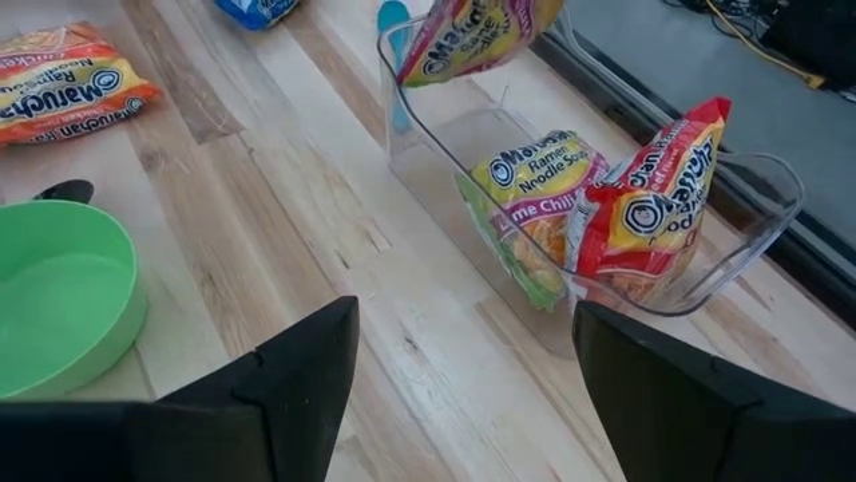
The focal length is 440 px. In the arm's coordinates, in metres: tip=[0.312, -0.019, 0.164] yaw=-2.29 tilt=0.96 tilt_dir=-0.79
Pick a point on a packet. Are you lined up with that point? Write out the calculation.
Packet: at (72, 89)
Spot straight below the gripper: (413, 444)
Offset right in the picture ≈ -0.275 m
Offset up in the picture ≈ 0.241 m
Picture right, in the arm's axes = (cos(yaw), sin(yaw)) = (cos(-2.29), sin(-2.29)) = (-0.659, -0.752)
Picture up, in the arm's axes = (-sin(yaw), cos(yaw)) = (0.752, -0.659)
Move = offset right · picture right + offset up · picture up = -0.275 · (-0.659, -0.752) + 0.241 · (0.752, -0.659) = (0.362, 0.048) m
Goal = tip + move = (0.312, -0.019) + (0.362, 0.048) = (0.674, 0.029) m
Length of the move = √(0.362² + 0.048²) = 0.365 m
Lined up (within 0.02 m)? 0.365 ≥ 0.02, so no
